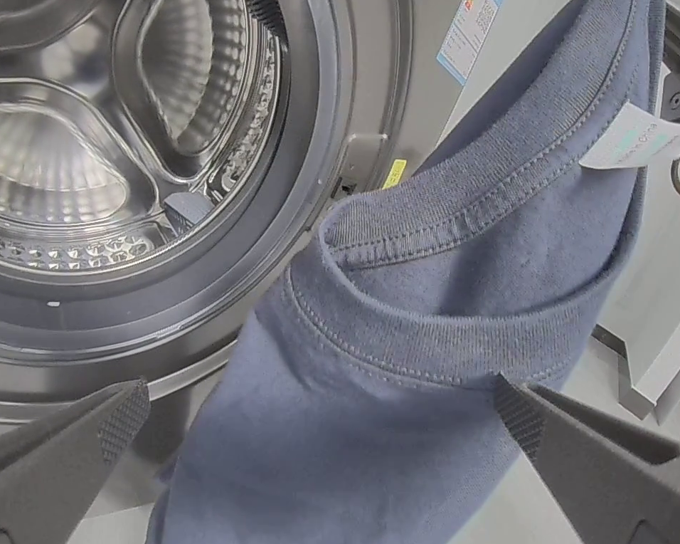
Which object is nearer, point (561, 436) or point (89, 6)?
point (561, 436)

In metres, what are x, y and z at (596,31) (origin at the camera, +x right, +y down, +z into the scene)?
(0.086, -0.073, 0.089)

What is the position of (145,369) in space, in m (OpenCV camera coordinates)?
(-0.156, 0.085, 0.279)

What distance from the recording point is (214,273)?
0.283 m

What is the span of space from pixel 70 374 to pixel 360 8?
1.107ft

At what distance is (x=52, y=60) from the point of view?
0.965ft

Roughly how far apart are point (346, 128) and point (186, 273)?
0.586ft

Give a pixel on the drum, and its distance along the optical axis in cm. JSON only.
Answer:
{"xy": [57, 77], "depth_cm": 31.0}

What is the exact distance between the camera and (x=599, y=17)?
0.089 metres

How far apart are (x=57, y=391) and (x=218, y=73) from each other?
45.3cm

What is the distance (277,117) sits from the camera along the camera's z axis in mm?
275

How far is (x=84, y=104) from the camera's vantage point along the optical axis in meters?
0.348

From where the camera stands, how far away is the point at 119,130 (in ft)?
1.309

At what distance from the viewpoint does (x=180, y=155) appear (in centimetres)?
49.4

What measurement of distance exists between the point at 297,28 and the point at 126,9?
0.274 meters

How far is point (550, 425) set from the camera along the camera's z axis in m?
0.081

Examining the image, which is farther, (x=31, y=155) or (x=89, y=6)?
(x=31, y=155)

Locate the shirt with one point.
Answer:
[371,406]

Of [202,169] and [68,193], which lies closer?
[68,193]
